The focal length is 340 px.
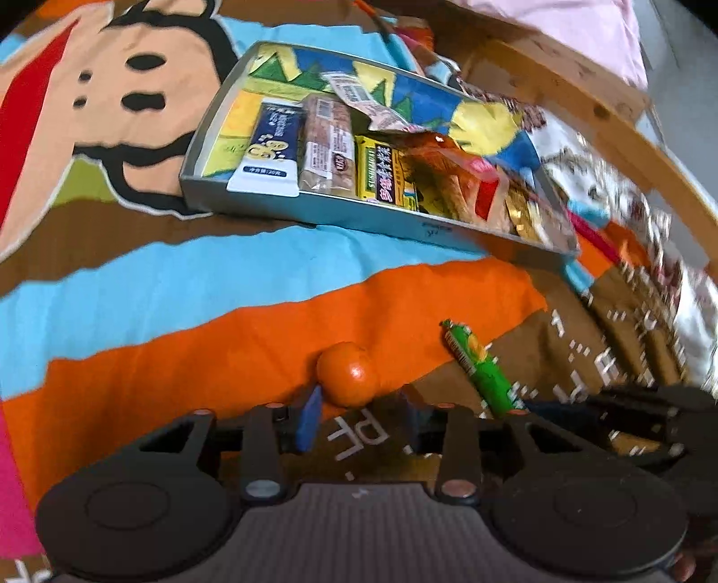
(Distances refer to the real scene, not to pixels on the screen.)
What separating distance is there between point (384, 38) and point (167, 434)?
1.755ft

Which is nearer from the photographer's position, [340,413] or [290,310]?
[340,413]

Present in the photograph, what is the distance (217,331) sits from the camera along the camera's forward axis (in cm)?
15.9

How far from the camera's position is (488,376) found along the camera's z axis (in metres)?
0.183

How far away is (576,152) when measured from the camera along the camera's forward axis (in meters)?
0.344

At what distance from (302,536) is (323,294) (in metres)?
0.158

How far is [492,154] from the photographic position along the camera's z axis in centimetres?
36.5

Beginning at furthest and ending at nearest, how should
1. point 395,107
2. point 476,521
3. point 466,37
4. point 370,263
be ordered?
1. point 466,37
2. point 395,107
3. point 370,263
4. point 476,521

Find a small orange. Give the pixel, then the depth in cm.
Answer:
[348,375], 14.9 cm

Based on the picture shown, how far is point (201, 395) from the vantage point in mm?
133

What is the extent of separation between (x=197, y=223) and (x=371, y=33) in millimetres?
386

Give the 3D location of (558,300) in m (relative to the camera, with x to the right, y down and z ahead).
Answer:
(0.177, -0.010, 0.264)

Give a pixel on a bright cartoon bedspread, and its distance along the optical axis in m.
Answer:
[180,287], 0.165 m

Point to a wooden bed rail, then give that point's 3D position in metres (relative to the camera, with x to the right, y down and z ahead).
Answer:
(584, 94), at (0.366, -0.358, 0.367)

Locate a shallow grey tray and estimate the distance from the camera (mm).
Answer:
(314, 215), 222 mm

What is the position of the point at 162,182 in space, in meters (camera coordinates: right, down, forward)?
(-0.150, -0.097, 0.203)

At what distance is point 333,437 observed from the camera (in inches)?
5.65

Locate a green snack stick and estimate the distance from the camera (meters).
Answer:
[478, 370], 0.187 meters

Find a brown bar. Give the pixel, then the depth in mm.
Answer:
(328, 148), 230 mm

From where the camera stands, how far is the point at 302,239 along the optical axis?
0.219m

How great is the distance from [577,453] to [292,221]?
21.8 cm

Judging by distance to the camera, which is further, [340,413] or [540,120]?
[540,120]

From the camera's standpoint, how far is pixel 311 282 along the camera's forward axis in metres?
0.199
